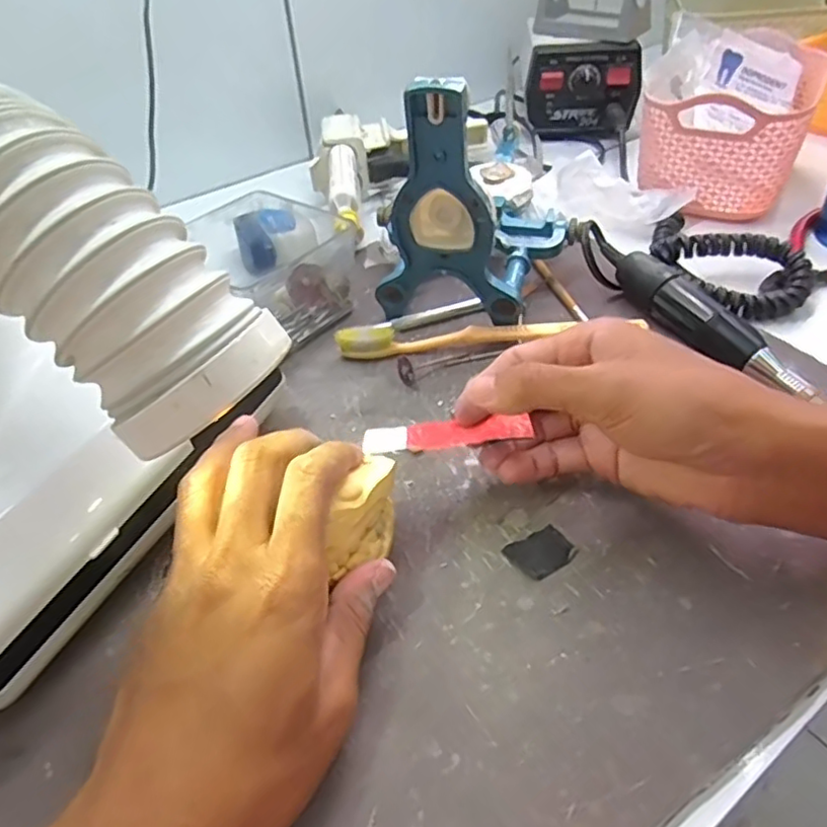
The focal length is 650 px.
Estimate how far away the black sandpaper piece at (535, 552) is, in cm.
28.9
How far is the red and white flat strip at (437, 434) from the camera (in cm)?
29.1
